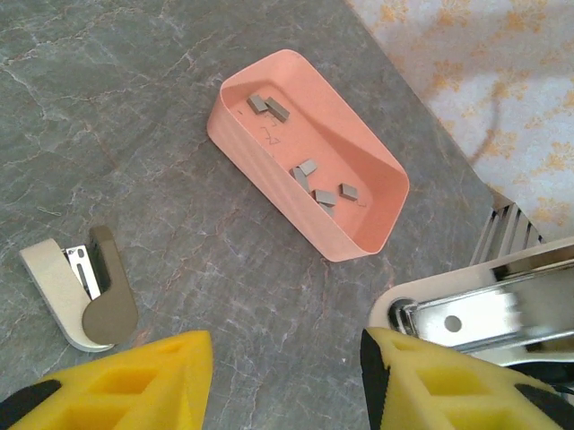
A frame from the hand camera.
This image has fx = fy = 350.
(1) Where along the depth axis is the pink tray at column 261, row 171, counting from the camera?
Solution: 277 mm
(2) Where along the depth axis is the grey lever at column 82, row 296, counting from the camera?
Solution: 175 mm
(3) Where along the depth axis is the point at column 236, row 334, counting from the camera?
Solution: 236 mm
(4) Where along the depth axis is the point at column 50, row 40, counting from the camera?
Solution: 249 mm
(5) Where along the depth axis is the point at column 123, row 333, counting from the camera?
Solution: 176 mm
